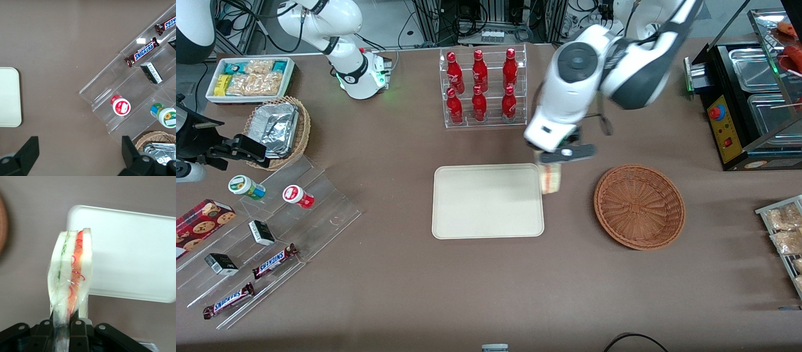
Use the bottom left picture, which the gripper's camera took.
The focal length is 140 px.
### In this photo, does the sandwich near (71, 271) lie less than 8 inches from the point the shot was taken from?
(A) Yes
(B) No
(A) Yes

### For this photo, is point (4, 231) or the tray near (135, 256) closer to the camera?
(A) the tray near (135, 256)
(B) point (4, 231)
(B) point (4, 231)

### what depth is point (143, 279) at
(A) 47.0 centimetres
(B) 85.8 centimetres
(A) 47.0 centimetres

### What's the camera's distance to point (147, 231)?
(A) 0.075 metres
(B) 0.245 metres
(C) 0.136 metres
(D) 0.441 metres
(D) 0.441 metres

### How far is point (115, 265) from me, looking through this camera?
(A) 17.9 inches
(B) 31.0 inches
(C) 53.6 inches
(A) 17.9 inches

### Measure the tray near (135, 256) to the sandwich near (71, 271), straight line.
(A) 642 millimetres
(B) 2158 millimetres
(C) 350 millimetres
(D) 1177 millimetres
(C) 350 millimetres

